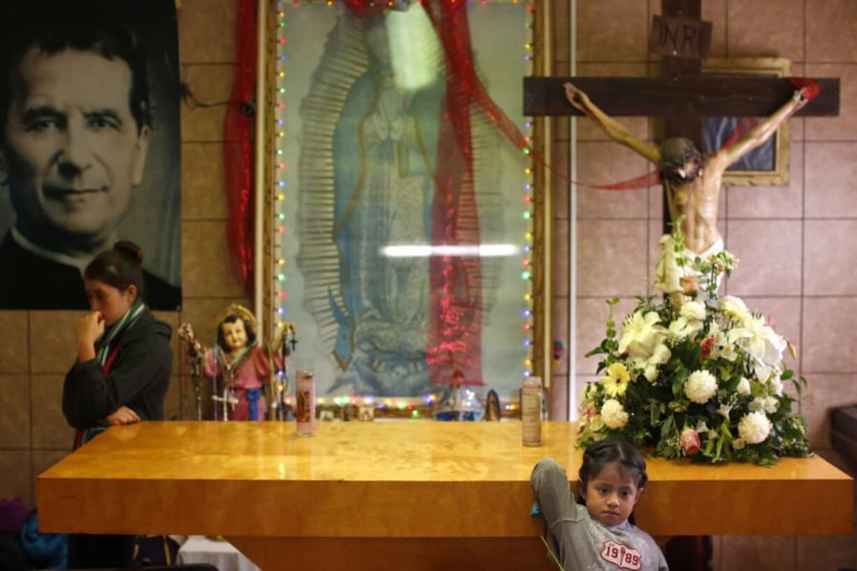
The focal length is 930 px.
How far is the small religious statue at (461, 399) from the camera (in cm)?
403.1
